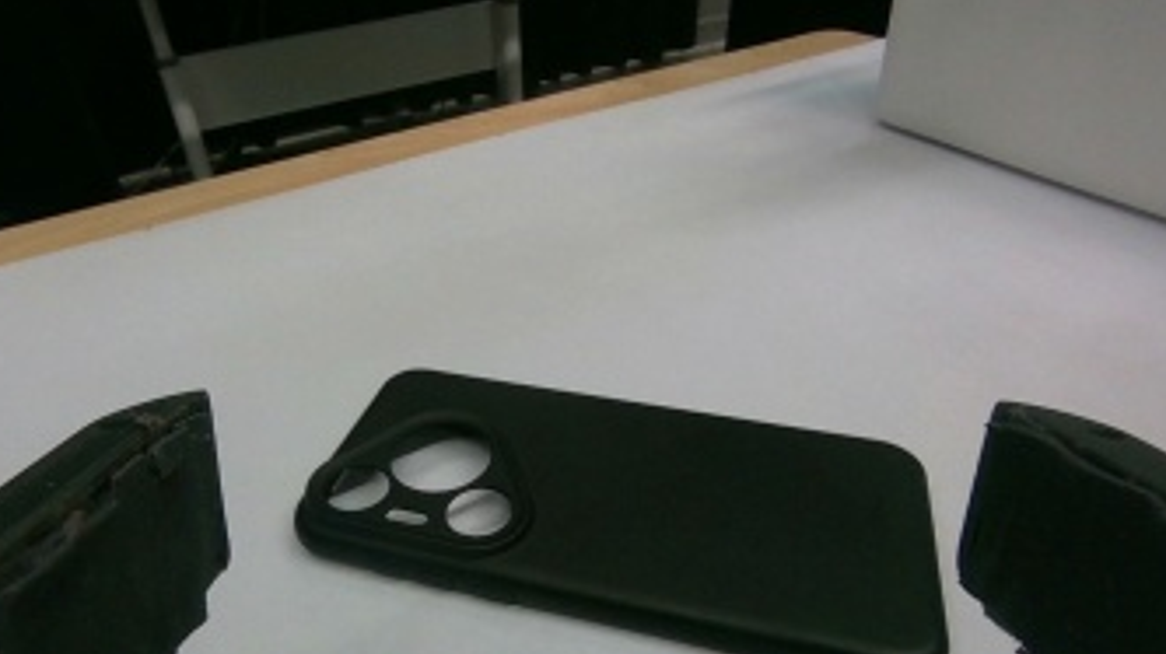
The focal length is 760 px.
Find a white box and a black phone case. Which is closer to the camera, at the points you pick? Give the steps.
White box: pixel (1087, 78), depth ~ 33.4 cm
Black phone case: pixel (726, 533), depth ~ 19.5 cm
Depths: 19.5 < 33.4
Closer to the camera: black phone case
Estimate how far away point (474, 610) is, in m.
0.192
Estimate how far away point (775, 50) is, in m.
0.618
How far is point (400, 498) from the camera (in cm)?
20.9
